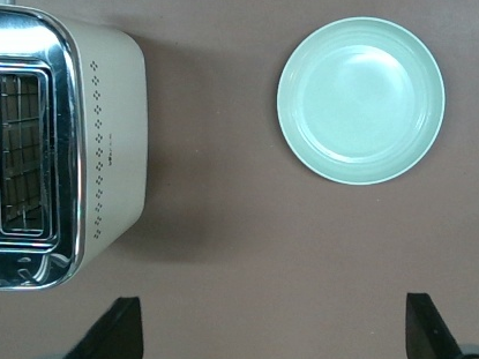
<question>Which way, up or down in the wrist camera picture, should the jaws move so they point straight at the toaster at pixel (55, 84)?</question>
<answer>Up</answer>
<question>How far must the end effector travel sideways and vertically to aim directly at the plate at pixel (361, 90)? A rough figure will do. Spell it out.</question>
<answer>Right seventy-eight millimetres; up eighty-four millimetres</answer>
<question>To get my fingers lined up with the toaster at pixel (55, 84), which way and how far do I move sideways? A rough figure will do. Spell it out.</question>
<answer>Left one hundred ninety-six millimetres</answer>
